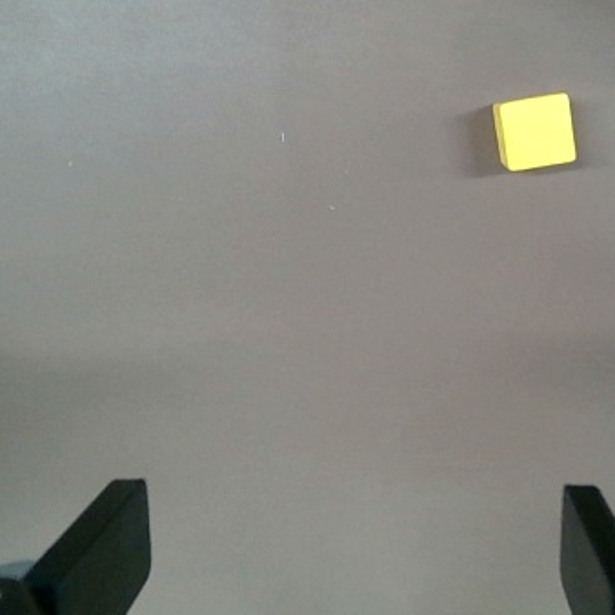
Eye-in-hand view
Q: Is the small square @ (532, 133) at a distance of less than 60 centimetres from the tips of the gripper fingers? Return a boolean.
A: true
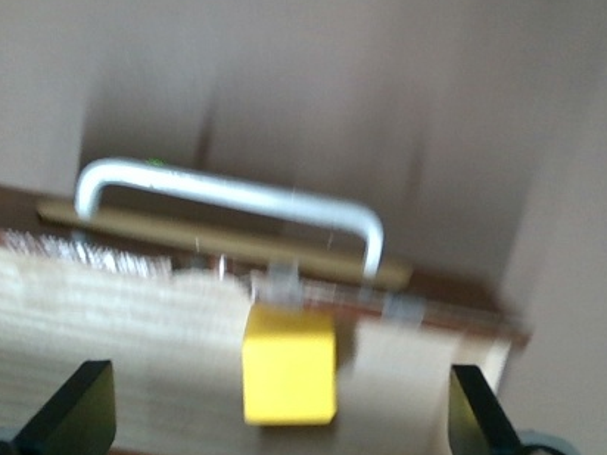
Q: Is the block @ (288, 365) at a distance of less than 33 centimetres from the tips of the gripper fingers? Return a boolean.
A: true
